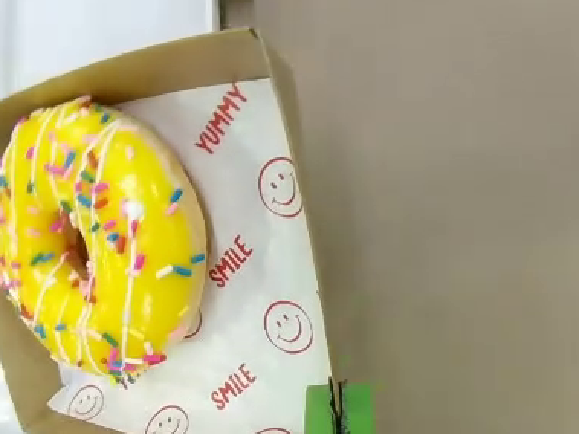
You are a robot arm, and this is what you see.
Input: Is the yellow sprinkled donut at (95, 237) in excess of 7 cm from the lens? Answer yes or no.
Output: Yes
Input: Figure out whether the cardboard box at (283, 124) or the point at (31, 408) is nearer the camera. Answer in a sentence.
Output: The cardboard box at (283, 124) is closest.
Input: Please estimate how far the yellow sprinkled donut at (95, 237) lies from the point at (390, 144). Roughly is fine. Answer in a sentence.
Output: I'd say 17 cm.
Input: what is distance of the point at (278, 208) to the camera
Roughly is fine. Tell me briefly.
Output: Approximately 16 cm.
